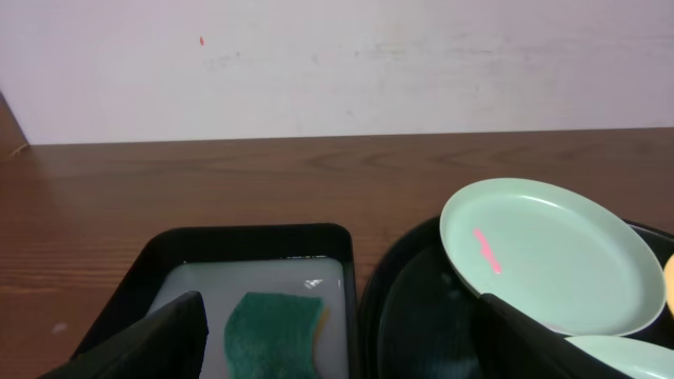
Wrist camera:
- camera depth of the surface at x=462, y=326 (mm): 269
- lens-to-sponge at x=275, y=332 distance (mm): 239
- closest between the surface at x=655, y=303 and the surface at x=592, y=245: surface at x=655, y=303
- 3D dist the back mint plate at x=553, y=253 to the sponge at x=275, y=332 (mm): 266
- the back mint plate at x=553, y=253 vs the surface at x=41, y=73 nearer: back mint plate at x=553, y=253
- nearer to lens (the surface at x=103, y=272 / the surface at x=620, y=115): surface at x=103, y=272
